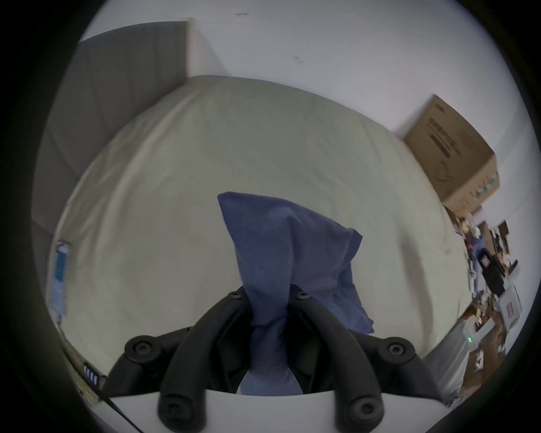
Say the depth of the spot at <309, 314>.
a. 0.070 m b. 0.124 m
a. 0.070 m
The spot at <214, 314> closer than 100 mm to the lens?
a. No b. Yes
b. Yes
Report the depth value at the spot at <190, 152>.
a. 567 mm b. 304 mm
b. 304 mm
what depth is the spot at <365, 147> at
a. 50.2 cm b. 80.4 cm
a. 50.2 cm
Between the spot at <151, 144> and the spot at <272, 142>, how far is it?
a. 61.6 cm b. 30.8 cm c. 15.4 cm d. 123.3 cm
b. 30.8 cm
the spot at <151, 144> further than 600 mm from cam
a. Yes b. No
b. No
